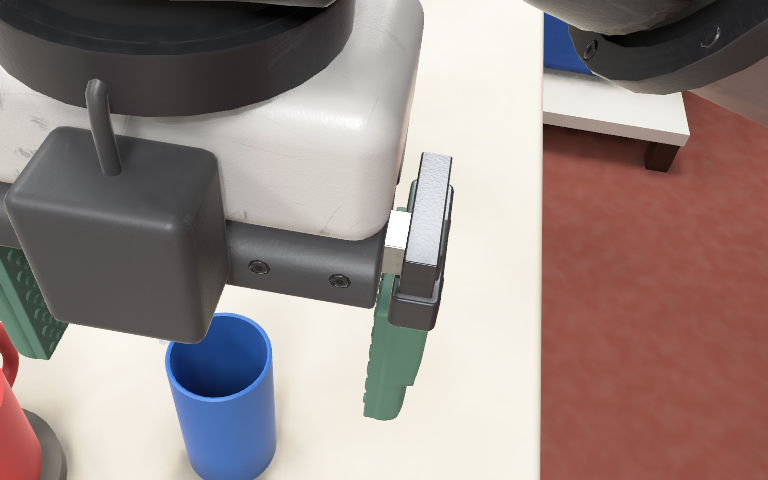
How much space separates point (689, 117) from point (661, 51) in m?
2.33

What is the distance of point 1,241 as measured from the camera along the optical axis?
0.17 meters

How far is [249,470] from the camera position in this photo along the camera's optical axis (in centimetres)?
54.9

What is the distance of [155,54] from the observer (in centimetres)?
11.2

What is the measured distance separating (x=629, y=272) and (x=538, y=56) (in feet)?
3.12

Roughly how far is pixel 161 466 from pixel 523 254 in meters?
0.40

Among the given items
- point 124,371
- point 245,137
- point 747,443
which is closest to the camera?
point 245,137

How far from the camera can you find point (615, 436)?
1.49 meters

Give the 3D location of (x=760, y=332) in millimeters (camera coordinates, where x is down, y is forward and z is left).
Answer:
(216, 1702, -879)

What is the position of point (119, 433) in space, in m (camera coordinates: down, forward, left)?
(0.154, 0.580, 0.211)

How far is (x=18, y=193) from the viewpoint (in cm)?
12.1

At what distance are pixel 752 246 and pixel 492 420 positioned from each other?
1544 mm

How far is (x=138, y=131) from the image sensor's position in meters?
0.13

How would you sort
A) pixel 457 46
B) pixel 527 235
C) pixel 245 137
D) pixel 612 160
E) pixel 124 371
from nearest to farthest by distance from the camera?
pixel 245 137, pixel 124 371, pixel 527 235, pixel 457 46, pixel 612 160

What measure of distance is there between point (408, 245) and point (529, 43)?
0.91 m

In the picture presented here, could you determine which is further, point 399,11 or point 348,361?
point 348,361

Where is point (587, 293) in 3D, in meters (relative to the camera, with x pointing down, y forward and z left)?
(0.127, 1.735, -0.485)

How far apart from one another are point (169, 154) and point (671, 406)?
5.255 feet

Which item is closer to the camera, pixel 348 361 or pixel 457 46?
pixel 348 361

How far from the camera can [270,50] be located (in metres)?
0.12

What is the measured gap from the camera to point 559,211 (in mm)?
1914

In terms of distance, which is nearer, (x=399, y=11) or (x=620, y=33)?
(x=620, y=33)

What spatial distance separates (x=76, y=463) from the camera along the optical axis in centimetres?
56.1
